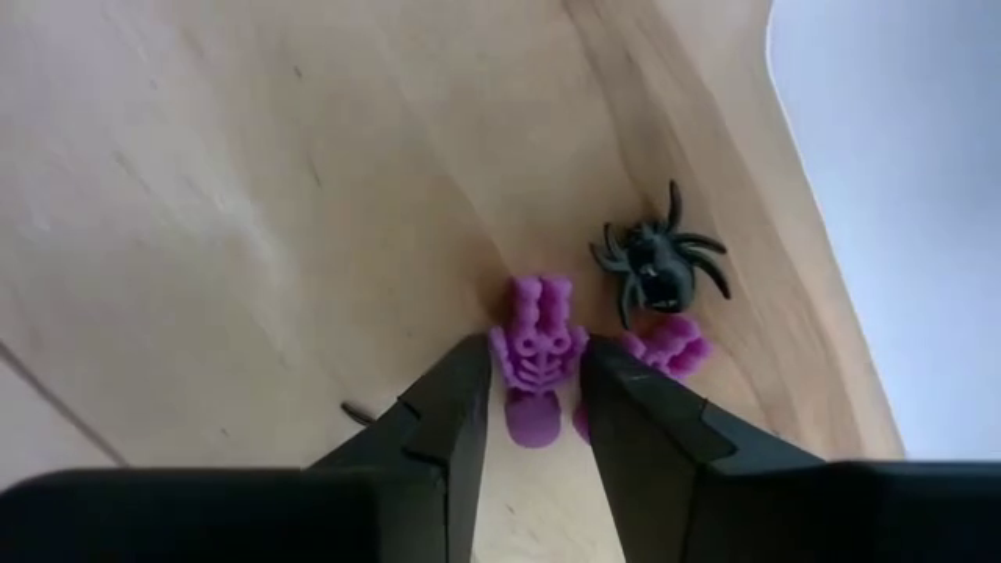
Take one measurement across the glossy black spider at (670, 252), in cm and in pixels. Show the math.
Actual size ≈ 2.1 cm
Endpoints: (617, 276), (707, 236)
Size in the image = √((707 - 617)² + (276 - 236)²) = 98 px
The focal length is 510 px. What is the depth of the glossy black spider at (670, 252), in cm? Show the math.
Depth = focal length · actual size / size in the image = 510 · 2.1 / 98 = 10.9 cm
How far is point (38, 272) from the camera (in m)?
0.087
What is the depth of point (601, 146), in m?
0.102
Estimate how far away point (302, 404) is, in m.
0.102
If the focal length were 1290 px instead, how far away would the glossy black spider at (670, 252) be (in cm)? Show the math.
Depth = focal length · actual size / size in the image = 1290 · 2.1 / 98 = 27.6 cm
